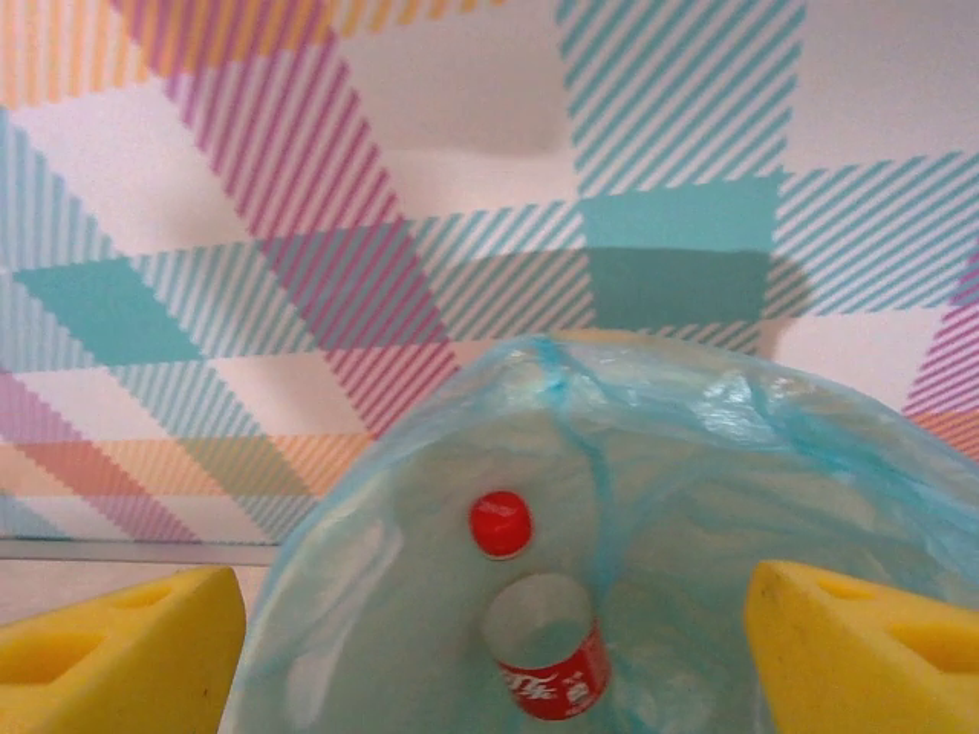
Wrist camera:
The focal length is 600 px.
required jaw opening for the red cap at pixel [500, 523]:
3.0cm
